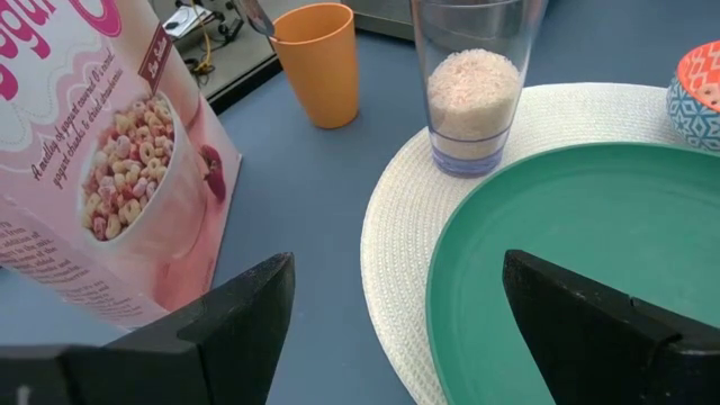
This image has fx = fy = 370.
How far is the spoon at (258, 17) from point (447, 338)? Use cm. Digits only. 27.9
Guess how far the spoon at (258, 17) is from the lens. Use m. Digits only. 0.294
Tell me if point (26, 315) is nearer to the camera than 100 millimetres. no
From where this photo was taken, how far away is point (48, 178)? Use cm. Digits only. 16.8
